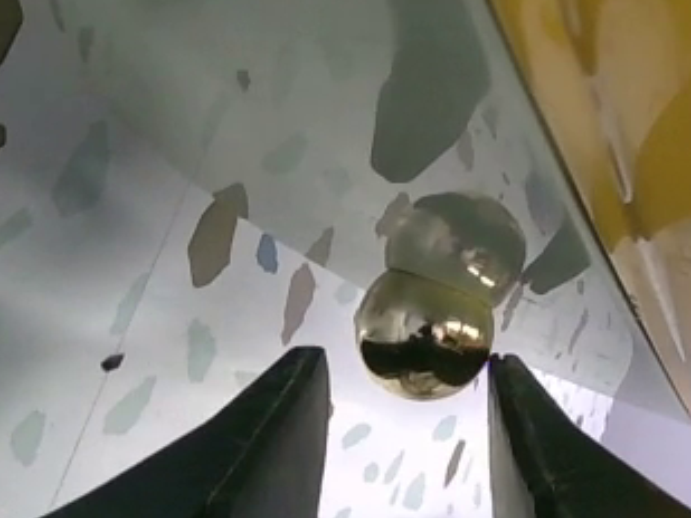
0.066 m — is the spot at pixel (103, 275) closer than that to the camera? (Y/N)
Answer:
N
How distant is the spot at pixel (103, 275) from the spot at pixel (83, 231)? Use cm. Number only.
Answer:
1.1
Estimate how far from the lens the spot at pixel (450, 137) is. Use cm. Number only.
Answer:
8.5
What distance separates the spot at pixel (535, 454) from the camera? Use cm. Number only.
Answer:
9.6
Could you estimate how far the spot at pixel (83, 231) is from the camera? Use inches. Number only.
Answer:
6.2
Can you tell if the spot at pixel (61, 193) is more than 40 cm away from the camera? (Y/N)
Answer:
N
